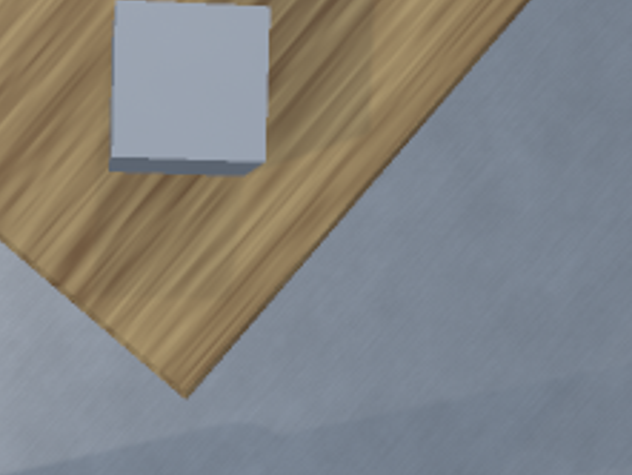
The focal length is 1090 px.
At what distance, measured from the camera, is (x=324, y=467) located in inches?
42.97

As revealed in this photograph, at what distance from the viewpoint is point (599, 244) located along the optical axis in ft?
3.799

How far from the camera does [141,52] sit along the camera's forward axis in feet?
0.920

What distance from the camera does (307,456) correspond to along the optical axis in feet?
3.571

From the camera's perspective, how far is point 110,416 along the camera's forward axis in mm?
1049

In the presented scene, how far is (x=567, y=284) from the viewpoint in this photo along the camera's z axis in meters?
1.150
